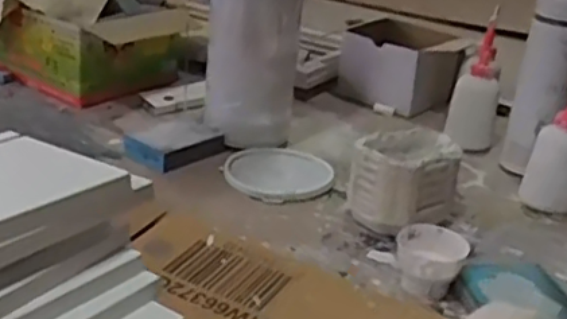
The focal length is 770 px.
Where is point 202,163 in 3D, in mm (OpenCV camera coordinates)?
(-94, 5, 897)

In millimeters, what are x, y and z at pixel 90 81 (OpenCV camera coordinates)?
(-249, -101, 1003)

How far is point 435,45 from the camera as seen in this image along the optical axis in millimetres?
1145

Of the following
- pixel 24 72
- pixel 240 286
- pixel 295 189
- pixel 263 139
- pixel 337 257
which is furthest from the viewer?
pixel 24 72

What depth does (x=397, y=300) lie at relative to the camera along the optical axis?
0.66 meters

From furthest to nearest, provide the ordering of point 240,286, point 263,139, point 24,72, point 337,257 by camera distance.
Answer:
point 24,72 > point 263,139 > point 337,257 > point 240,286

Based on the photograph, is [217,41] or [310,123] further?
[310,123]

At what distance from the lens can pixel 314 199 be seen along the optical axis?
2.759 ft

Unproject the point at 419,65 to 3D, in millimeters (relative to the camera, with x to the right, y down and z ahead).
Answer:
(189, -131, 1079)

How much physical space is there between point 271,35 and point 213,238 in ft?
0.92

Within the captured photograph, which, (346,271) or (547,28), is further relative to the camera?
(547,28)

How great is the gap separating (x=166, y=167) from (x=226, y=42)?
167 mm

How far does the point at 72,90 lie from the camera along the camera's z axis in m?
1.01

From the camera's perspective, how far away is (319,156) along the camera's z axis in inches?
37.42

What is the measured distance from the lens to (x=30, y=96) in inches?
39.80

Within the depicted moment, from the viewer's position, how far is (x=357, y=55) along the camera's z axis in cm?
115.1

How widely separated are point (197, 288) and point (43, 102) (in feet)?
1.52

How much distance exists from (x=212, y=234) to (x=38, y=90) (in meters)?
0.43

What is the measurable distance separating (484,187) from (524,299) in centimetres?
25.0

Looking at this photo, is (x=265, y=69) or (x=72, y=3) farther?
(x=72, y=3)

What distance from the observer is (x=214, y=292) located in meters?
0.65

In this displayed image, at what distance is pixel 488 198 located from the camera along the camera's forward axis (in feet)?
2.90

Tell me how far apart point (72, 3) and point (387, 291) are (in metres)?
0.58
